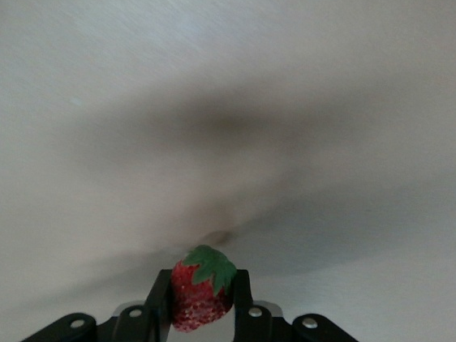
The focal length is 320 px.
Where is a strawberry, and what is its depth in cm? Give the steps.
Pixel: (202, 277)
Endpoints: (204, 245), (204, 324)
Size in pixels = 324 - 245 = 79 px
Actual size ≈ 3.5 cm
Distance = focal length · actual size / size in pixels = 320 · 3.5 / 79 = 14.2 cm
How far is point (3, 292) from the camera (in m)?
0.175
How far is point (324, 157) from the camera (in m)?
0.146
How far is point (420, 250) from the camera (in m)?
0.163
